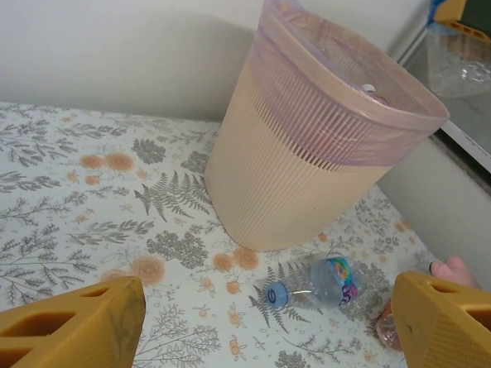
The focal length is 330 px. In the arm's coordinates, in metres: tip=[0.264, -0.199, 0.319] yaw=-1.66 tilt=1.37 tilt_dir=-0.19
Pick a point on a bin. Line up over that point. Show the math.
Bin: at (298, 169)
Spot straight below the gripper: below the image
Error right in the image: about 0.104 m
Error up in the image: about 0.259 m
Image right, in the arm's axes = (cos(yaw), sin(yaw)) = (cos(-1.66), sin(-1.66)) = (-0.089, -0.996)
Image up, in the arm's axes = (-sin(yaw), cos(yaw)) = (0.996, -0.089)
Move = error right * image right + error up * image up = 0.104 * (-0.089, -0.996) + 0.259 * (0.996, -0.089) = (0.249, -0.127) m
Target = tip + move = (0.264, -0.199) + (0.249, -0.127) = (0.513, -0.326) m
Length of the move = sqrt(0.249^2 + (-0.127)^2) = 0.280 m
Lined up before the move (within 0.02 m)? 0.280 >= 0.02, so no
